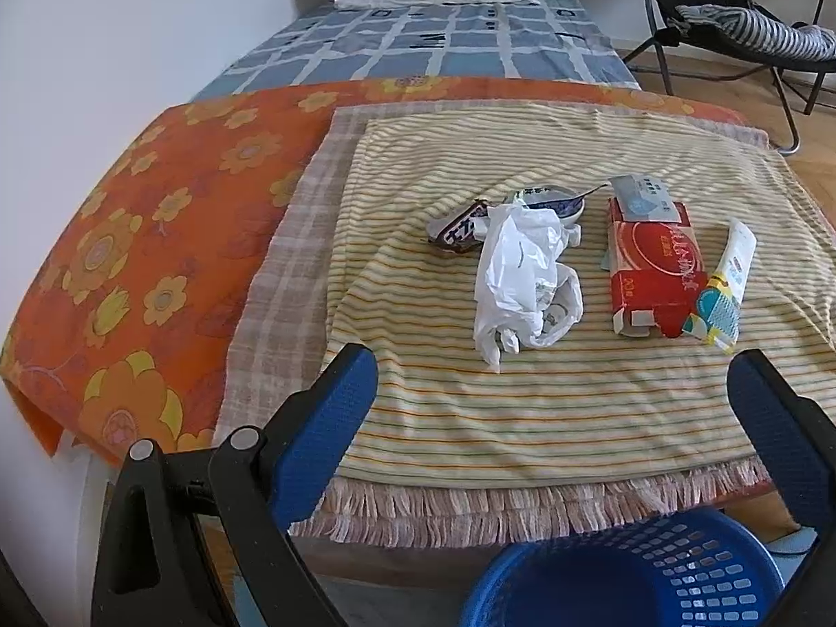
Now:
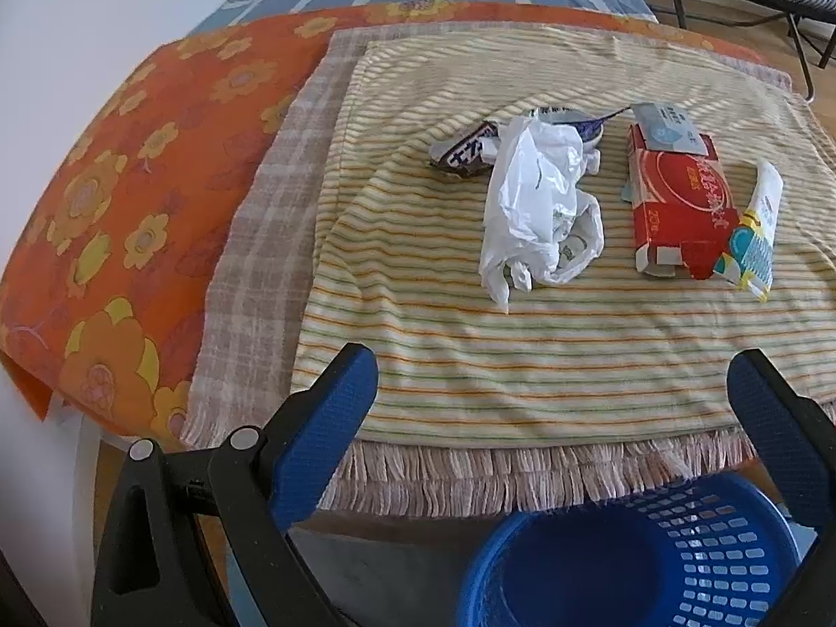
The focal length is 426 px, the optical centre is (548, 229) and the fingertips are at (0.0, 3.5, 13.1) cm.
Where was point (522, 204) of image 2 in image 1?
[506, 281]
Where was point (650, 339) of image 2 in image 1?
[627, 392]
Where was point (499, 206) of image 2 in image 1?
[487, 285]
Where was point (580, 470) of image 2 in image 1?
[565, 507]
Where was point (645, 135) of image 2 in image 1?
[622, 207]
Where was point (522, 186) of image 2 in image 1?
[505, 267]
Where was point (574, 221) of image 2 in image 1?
[555, 291]
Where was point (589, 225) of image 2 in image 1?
[569, 294]
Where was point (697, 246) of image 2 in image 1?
[668, 308]
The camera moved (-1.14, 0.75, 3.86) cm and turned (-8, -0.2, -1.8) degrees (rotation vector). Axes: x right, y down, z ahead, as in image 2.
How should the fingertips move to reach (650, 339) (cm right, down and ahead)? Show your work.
Same point in image 1: (627, 392)
Lens distortion: small
Without the rotation = (627, 392) rotated by (8, 0.2, 1.8) degrees = (621, 329)
Shift in x = 621 - 650 = -29 px
Pixels from centre = 621 - 548 = 73 px
Depth = (focal length * move right - pixels from centre * move ahead) / shift = (426 * (-1.14) - 73 * 3.86) / (-29) = (-485.64 - 281.78) / (-29) = -767.42 / (-29) = 26.5 cm
Right of the camera ~ 6.6 cm
Down from the camera ~ 7.1 cm
From the fingertips = (right, down, depth) - fingertips = (6.6, 7.1, 26.5) - (0.0, 3.5, 13.1) = (6.6, 3.6, 13.4) cm
Would closing now pinch that exact spot? no
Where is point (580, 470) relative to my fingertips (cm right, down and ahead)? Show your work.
Same point in image 1: (565, 507)
Lens distortion: too large to triangulate
Depth by eye ~ 20.8 cm
Right of the camera ~ 1.8 cm
Down from the camera ~ 13.3 cm
From the fingertips = (right, down, depth) - fingertips = (1.8, 13.3, 20.8) - (0.0, 3.5, 13.1) = (1.8, 9.8, 7.7) cm
Would closing now pinch that exact spot? no
